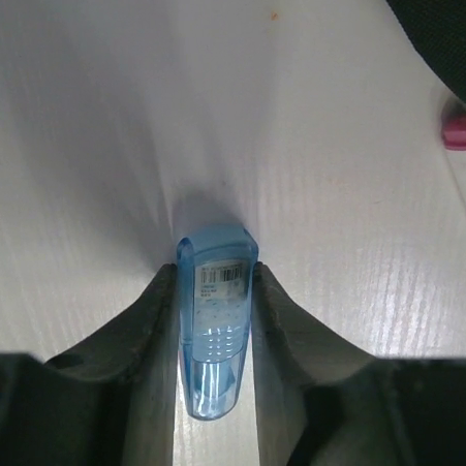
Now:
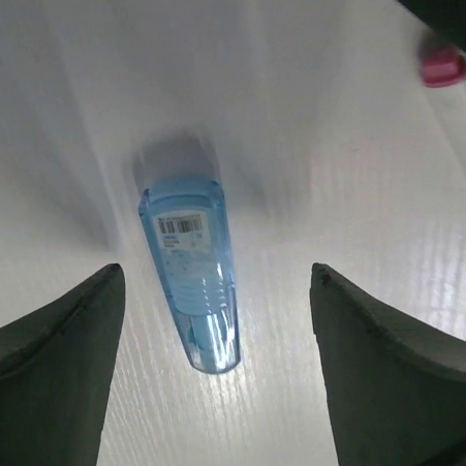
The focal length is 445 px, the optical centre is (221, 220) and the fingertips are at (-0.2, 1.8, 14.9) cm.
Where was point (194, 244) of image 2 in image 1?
[229, 292]
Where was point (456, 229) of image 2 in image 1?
[455, 276]
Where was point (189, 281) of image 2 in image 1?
[214, 329]
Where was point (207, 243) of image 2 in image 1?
[241, 291]
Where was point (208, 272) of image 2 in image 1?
[234, 319]
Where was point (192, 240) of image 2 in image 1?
[229, 288]
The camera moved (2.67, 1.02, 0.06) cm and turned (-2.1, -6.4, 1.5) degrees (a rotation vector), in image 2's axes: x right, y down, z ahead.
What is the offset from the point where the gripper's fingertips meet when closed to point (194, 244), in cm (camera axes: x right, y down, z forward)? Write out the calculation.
Same point in image 1: (229, 292)
Lens distortion: small
Corrected for the turn = (229, 292) rotated by (2.1, 6.4, -1.5) degrees = (281, 275)
Disparity in x = 281 - 194 = 87 px
Pixels from centre = 281 - 221 = 60 px
Depth = (focal length * move right - pixels from centre * move ahead) / disparity = (445 * 2.67 - 60 * 0.06) / 87 = (1188.15 - 3.6) / 87 = 1184.55 / 87 = 13.6 cm
Right of the camera = (x - centre x) * depth / focal length = (194 - 221) * 13.6 / 445 = -0.8 cm
Down from the camera = (y - centre y) * depth / focal length = (244 - 220) * 13.6 / 445 = 0.7 cm
From the fingertips = (right, down, depth) - fingertips = (-0.8, 0.7, 13.6) - (-0.2, 1.8, 14.9) = (-0.6, -1.1, -1.3) cm
Between the fingers? maybe
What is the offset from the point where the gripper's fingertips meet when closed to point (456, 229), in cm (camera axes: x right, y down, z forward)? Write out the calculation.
Same point in image 1: (455, 276)
Lens distortion: small
Corrected for the turn = (455, 276) rotated by (2.1, 6.4, -1.5) degrees = (523, 256)
Disparity in x = 523 - 456 = 67 px
Pixels from centre = 523 - 221 = 302 px
Depth = (focal length * move right - pixels from centre * move ahead) / disparity = (445 * 2.67 - 302 * 0.06) / 67 = (1188.15 - 18.12) / 67 = 1170.03 / 67 = 17.5 cm
Right of the camera = (x - centre x) * depth / focal length = (456 - 221) * 17.5 / 445 = 9.2 cm
Down from the camera = (y - centre y) * depth / focal length = (229 - 220) * 17.5 / 445 = 0.4 cm
From the fingertips = (right, down, depth) - fingertips = (9.2, 0.4, 17.5) - (-0.2, 1.8, 14.9) = (9.4, -1.4, 2.6) cm
Between the fingers? no
